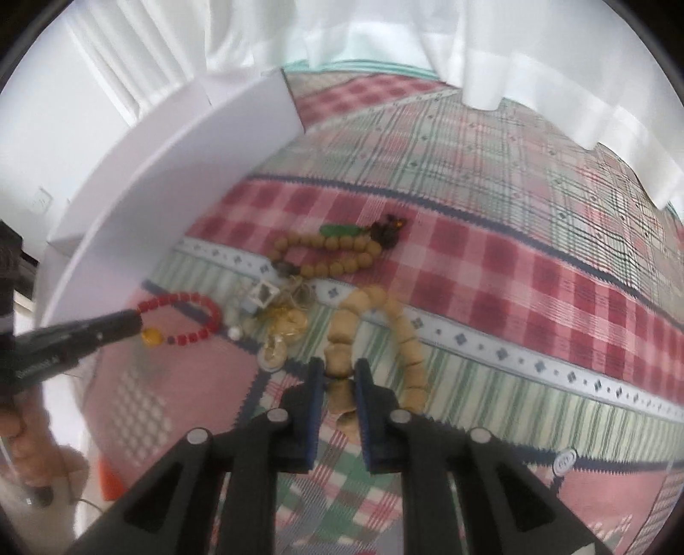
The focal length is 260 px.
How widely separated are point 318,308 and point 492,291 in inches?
5.23

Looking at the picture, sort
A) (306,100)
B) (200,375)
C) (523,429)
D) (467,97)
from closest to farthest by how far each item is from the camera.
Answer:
(523,429), (200,375), (467,97), (306,100)

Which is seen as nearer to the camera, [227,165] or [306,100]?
[227,165]

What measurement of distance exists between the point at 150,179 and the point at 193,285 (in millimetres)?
120

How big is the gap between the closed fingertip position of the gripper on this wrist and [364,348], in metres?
0.051

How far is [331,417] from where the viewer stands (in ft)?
0.540

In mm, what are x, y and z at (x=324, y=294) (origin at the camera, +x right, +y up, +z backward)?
(-10, 0, -199)

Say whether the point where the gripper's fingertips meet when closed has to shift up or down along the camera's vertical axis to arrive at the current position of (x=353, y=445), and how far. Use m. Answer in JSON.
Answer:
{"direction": "down", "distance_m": 0.064}

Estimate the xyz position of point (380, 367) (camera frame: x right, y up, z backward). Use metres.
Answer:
(0.029, -0.049, -0.171)

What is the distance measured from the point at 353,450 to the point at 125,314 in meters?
0.189

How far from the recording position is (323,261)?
20.6 cm

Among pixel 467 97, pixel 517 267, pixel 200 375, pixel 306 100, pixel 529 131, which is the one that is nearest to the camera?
pixel 517 267

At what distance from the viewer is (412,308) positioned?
0.592 ft

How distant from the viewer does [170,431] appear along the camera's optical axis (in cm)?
18.2

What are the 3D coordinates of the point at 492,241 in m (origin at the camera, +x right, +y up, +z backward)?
(0.126, 0.043, -0.184)

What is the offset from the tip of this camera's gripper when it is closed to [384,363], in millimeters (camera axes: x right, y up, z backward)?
(31, -10, -42)

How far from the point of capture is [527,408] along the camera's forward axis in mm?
134

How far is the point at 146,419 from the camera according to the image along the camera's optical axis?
0.625ft

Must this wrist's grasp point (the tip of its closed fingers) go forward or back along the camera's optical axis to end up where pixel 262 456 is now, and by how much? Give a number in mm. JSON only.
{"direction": "back", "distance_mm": 73}

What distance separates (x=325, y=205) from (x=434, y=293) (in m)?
0.124

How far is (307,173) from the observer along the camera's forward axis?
253 millimetres

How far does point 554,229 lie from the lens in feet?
0.568

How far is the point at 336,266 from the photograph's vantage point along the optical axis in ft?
0.644

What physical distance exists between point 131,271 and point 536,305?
0.400 metres

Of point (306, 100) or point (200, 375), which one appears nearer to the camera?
point (200, 375)

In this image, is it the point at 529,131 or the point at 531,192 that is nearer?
the point at 531,192

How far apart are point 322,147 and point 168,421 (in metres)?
0.328
